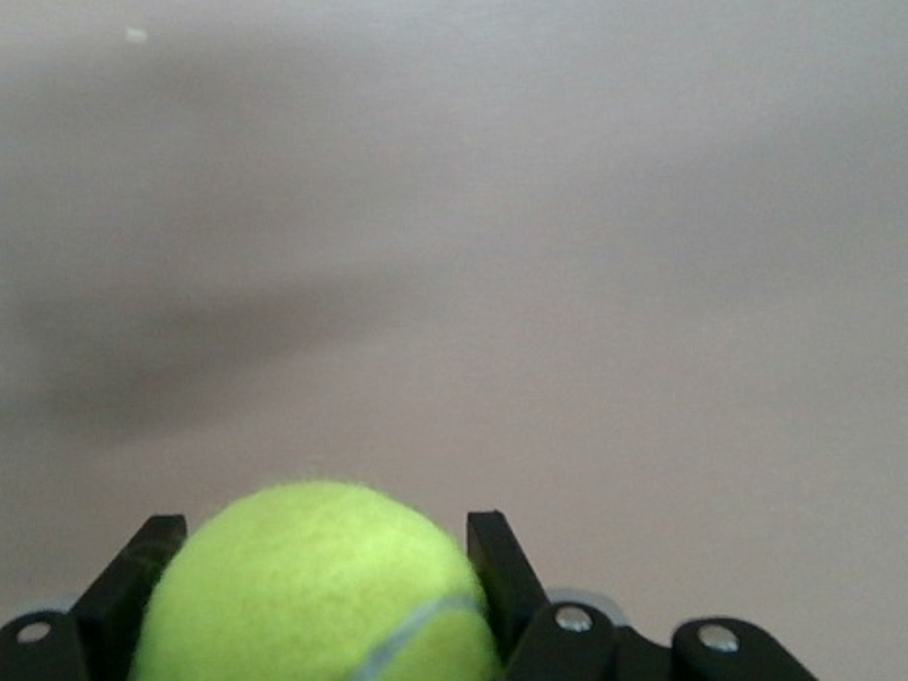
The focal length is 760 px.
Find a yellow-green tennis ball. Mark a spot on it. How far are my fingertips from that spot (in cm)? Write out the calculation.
Where the fingertips would meet: at (326, 541), depth ≈ 16.4 cm
Yellow-green tennis ball: at (321, 605), depth ≈ 11.1 cm
Ahead = object depth − fingertip depth = 11.1 − 16.4 = -5.3 cm
Right of the fingertips ≈ 0.3 cm
Down from the fingertips ≈ -1.0 cm
Total distance = √(ahead² + right² + down²) = √((-5.3)² + 0.3² + (-1.0)²) = 5.4 cm
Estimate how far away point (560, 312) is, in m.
0.359
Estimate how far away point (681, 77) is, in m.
0.333
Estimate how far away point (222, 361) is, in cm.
35.0
